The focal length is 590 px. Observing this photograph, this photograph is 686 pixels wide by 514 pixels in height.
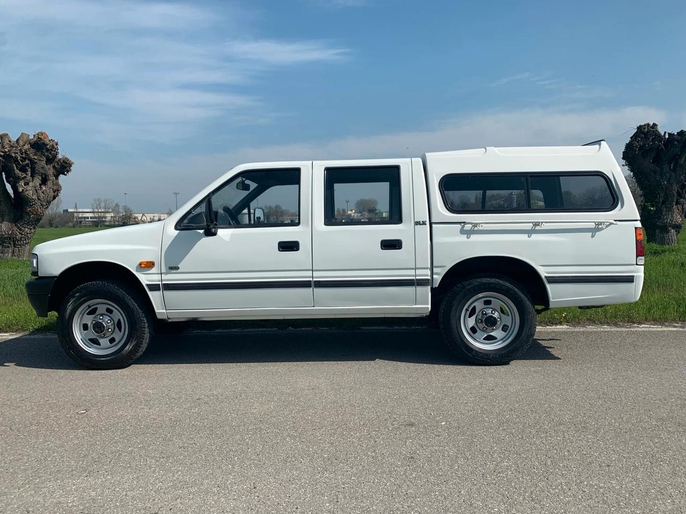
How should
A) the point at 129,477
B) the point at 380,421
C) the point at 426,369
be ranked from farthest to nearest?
the point at 426,369, the point at 380,421, the point at 129,477

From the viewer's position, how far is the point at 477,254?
5688mm

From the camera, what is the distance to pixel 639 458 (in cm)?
352

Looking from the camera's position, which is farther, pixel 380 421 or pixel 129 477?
pixel 380 421

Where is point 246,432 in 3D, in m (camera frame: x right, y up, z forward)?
(-0.66, -1.21, 4.06)

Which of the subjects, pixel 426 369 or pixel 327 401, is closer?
pixel 327 401

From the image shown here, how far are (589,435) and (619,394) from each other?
1.05 m

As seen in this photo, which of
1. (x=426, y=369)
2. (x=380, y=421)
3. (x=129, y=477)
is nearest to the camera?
(x=129, y=477)

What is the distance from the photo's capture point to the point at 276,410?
451 cm

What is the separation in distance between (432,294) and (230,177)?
2366mm

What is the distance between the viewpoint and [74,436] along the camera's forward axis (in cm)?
406

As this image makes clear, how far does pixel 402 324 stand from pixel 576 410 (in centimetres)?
334

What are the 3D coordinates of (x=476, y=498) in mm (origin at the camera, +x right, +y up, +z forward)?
(699, -1261, 3074)

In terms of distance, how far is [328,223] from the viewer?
5770 mm

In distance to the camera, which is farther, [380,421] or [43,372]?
[43,372]

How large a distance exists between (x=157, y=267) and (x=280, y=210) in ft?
4.33

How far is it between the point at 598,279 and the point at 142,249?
4.45m

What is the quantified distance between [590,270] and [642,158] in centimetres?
1678

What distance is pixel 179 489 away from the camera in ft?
10.6

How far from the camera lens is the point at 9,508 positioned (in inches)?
121

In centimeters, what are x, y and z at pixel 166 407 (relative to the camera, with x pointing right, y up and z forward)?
(-139, -119, 464)

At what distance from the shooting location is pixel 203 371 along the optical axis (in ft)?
18.7

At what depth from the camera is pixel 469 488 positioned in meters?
3.18
